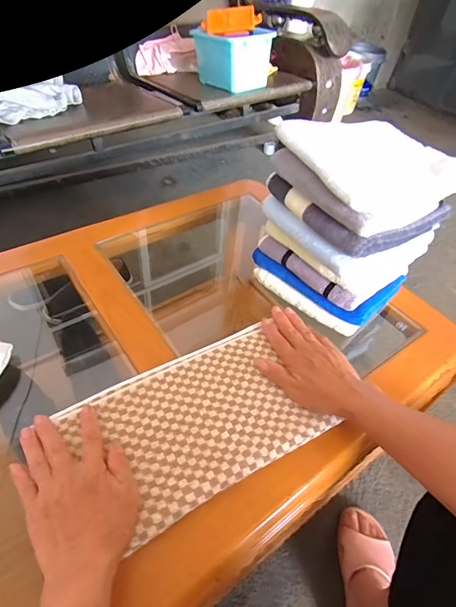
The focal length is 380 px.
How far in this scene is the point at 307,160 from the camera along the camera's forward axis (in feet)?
1.464

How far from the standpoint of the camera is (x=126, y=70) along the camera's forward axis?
4.883ft

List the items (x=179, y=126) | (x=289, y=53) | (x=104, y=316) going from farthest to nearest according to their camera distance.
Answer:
(x=289, y=53) > (x=179, y=126) > (x=104, y=316)

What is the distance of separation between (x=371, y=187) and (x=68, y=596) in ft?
1.881

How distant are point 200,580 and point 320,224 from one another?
40.4 cm

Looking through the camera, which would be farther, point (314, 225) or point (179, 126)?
point (179, 126)

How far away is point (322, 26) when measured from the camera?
137.3 centimetres

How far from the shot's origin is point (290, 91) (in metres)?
1.392

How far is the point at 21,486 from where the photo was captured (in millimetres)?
372

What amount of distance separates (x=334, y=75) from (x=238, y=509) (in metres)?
1.597

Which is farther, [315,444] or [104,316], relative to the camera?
[104,316]

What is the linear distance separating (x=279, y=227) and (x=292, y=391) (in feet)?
0.751

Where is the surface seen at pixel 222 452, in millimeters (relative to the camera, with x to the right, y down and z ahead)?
(-6, 163, 410)

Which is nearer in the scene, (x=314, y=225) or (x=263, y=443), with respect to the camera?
(x=263, y=443)

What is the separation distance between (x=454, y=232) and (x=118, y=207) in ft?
4.622

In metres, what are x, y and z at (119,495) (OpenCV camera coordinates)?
(-0.100, 0.178, 0.348)

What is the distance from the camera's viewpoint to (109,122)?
1.072 meters

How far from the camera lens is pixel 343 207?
41.9cm

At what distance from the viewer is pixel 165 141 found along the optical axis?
131.7 cm

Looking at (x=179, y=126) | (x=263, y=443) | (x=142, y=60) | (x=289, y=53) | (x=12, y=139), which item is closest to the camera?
(x=263, y=443)

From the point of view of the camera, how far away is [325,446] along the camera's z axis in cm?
44.8

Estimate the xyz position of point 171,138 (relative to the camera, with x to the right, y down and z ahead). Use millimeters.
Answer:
(-197, -581, 1322)

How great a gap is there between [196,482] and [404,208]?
0.442m
